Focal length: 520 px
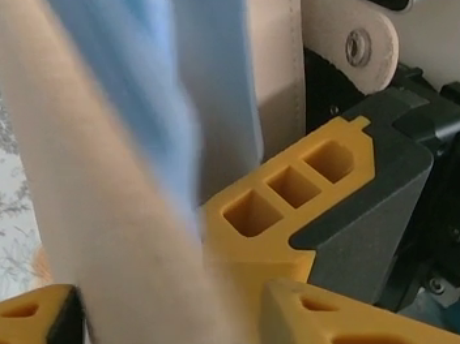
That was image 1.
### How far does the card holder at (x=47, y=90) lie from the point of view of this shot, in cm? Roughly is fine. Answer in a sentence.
It's roughly 7 centimeters from the lens.

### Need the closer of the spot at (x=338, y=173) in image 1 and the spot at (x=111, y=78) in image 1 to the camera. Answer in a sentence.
The closer one is the spot at (x=111, y=78) in image 1.

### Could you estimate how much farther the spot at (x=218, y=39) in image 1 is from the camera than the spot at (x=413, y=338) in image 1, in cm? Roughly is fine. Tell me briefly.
4 centimeters farther.

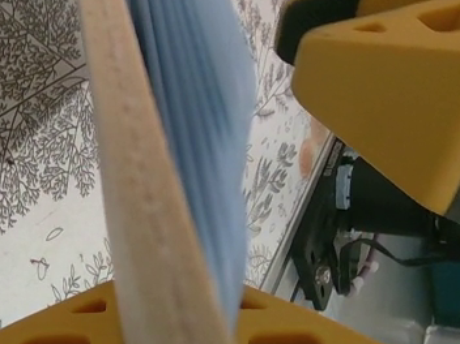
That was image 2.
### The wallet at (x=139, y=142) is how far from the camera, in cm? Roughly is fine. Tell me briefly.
5 centimeters from the camera.

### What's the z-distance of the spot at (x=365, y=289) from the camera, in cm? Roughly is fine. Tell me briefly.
Around 55 centimeters.

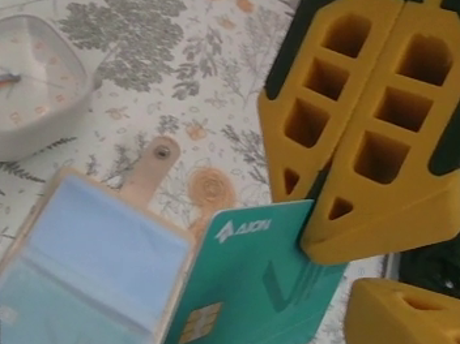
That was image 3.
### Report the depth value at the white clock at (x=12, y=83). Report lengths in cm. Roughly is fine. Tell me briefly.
32 centimeters.

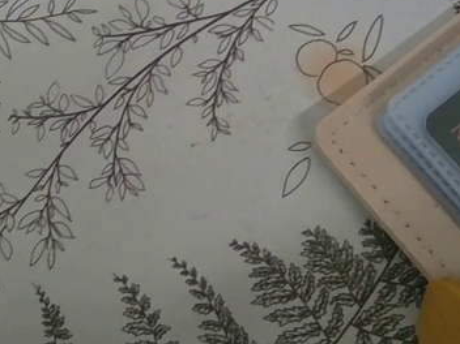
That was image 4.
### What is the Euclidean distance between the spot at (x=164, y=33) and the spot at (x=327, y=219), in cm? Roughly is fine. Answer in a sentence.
They're about 5 centimeters apart.

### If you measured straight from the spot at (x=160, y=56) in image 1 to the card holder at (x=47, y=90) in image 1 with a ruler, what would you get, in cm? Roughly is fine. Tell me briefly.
Roughly 2 centimeters.

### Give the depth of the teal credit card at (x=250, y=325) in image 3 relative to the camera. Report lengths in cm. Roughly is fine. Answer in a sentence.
The camera is 13 centimeters from the teal credit card at (x=250, y=325) in image 3.

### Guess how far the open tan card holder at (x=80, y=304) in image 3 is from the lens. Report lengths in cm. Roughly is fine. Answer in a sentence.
I'd estimate 30 centimeters.

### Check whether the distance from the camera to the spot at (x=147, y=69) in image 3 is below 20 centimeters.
Nope

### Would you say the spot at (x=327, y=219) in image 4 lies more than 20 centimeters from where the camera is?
Nope

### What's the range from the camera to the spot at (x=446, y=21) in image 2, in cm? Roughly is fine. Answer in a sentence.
It's roughly 10 centimeters from the lens.

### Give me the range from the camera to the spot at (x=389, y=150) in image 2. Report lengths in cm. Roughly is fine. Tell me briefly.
Maybe 11 centimeters.

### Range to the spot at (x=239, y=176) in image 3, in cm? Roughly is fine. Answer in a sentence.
I'd estimate 41 centimeters.

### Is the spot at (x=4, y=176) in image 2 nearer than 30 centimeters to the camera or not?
Yep

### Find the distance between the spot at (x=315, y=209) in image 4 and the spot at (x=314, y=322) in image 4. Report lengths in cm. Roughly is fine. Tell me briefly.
About 2 centimeters, straight-line.

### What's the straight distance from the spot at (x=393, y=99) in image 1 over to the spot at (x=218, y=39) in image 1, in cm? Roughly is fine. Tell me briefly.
5 centimeters or so.

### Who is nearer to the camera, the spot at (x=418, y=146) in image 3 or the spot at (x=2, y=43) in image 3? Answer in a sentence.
The spot at (x=418, y=146) in image 3 is nearer the lens.

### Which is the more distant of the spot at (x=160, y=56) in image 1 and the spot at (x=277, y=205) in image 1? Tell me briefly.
The spot at (x=277, y=205) in image 1, by depth.

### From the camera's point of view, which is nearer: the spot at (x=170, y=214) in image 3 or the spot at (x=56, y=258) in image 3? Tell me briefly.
the spot at (x=56, y=258) in image 3

